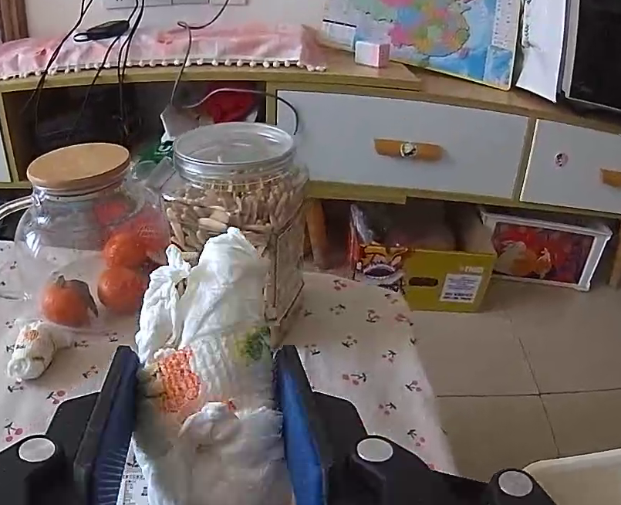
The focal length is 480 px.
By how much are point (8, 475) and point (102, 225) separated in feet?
0.978

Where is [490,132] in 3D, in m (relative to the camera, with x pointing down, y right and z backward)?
(-0.214, 0.339, -0.817)

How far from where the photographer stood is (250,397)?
10.6cm

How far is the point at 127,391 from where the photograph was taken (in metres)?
0.096

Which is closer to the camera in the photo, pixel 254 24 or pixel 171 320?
pixel 171 320

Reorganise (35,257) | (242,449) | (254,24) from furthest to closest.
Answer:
(254,24) → (35,257) → (242,449)

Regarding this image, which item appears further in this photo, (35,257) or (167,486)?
(35,257)

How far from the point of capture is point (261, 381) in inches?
4.35

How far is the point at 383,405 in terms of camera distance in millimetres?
325

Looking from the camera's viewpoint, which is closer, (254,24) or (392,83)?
(392,83)

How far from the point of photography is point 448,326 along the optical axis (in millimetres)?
887

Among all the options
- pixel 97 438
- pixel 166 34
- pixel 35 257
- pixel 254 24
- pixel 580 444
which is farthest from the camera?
pixel 254 24

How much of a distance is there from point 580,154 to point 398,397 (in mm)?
746

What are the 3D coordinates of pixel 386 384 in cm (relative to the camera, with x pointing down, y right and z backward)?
(9.6, 5.9, -34.3)

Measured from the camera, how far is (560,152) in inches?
32.57

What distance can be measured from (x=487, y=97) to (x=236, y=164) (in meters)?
0.690

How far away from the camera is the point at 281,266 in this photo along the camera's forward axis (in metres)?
0.330

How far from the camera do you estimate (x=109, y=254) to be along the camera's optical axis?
1.111 feet

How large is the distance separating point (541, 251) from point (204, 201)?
90.9 centimetres

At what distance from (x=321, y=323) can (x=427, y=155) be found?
1.797 ft

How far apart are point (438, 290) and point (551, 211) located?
307 mm

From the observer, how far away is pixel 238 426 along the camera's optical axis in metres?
0.100

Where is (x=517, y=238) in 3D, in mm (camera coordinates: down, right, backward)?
(-29, 458, -978)
